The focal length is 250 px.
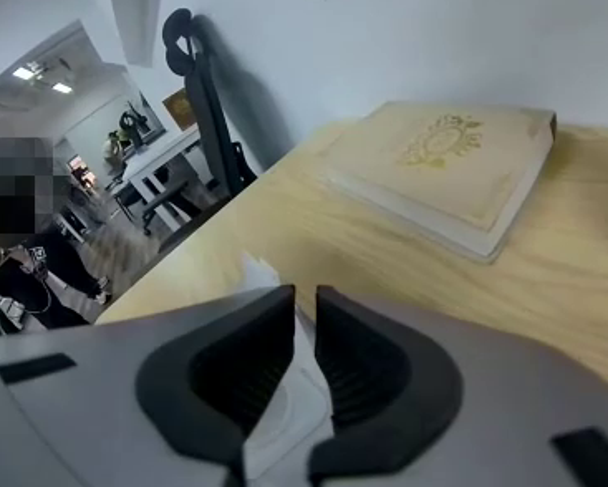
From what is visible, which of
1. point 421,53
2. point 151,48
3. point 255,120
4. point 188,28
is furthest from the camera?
point 151,48

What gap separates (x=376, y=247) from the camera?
231 millimetres

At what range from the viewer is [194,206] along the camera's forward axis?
3.787 feet

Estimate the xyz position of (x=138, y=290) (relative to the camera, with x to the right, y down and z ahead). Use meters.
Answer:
(-0.267, 0.090, 0.383)

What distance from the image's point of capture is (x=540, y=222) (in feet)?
0.50

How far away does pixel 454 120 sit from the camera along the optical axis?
210 millimetres

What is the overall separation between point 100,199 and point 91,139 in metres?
1.25

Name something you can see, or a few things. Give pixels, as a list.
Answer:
- white pack [277, 413]

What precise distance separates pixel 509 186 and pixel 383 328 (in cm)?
14.6

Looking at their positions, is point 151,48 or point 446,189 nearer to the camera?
point 446,189

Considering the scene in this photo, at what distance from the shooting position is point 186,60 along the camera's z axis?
57.0 cm

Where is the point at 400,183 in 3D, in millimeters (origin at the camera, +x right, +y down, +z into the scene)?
(81, -48, 199)

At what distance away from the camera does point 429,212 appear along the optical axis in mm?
180

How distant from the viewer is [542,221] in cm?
15.3

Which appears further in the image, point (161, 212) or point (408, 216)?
point (161, 212)

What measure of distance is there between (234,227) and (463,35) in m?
0.40

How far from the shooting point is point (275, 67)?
0.48 metres

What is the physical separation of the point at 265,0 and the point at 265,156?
69.0cm
